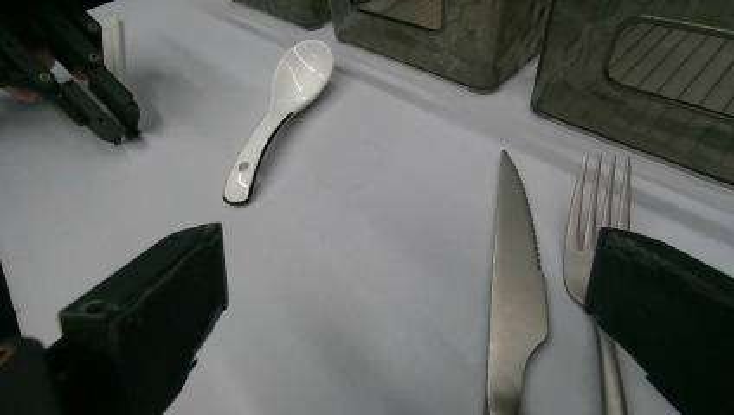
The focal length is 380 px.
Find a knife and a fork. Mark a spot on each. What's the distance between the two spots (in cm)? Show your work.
Knife: at (518, 306), depth ≈ 14.3 cm
Fork: at (579, 248), depth ≈ 15.5 cm
Offset in the image plane ≈ 3.7 cm
Depth offset = 15.5 - 14.3 = 1.2 cm
Distance = sqrt(offset in the image plane^2 + depth offset^2) = sqrt(3.7^2 + 1.2^2) = 3.9 cm
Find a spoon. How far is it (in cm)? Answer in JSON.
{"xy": [303, 68], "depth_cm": 25.5}
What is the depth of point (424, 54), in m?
0.246
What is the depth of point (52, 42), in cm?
24.5
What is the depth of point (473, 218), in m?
0.174
